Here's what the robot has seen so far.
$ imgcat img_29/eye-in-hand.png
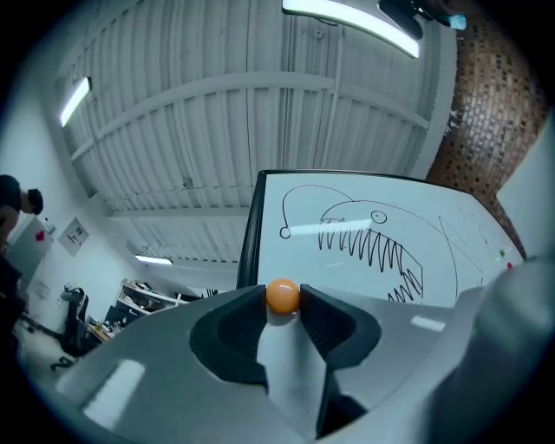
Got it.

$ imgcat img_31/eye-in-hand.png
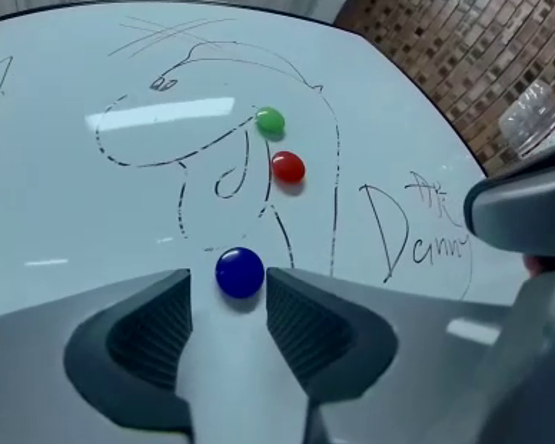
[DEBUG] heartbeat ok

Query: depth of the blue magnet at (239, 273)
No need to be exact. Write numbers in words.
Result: thirteen centimetres
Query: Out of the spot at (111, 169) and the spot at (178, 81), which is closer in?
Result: the spot at (111, 169)
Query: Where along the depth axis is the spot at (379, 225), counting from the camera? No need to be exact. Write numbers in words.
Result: twenty centimetres
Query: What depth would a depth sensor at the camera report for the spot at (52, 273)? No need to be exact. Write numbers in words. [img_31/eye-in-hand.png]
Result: eight centimetres
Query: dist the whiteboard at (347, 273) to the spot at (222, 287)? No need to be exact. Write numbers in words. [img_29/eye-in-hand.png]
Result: three hundred sixty-eight centimetres
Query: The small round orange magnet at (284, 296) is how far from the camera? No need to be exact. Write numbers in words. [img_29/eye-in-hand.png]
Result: eleven centimetres
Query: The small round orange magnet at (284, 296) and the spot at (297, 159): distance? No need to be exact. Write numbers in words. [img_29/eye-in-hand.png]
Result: one hundred fifty-one centimetres
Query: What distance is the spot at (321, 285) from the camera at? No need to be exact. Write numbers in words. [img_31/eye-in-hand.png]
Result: nine centimetres
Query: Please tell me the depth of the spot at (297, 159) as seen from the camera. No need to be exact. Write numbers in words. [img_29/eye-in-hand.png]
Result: one hundred thirty-nine centimetres
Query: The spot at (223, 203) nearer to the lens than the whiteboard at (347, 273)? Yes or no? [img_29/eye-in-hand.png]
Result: no
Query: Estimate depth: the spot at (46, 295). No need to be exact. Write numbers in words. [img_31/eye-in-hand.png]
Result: eight centimetres
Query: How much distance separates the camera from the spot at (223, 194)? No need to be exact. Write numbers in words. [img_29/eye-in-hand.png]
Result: one hundred sixty-five centimetres
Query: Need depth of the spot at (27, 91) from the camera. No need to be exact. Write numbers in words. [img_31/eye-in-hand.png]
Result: nine centimetres
